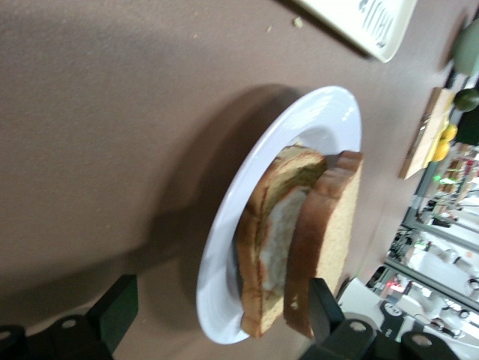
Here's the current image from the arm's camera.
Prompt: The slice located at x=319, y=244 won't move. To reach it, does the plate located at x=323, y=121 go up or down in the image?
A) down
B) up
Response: A

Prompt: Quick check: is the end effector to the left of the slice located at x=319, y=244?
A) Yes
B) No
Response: A

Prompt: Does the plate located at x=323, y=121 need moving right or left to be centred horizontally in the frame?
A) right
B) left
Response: B

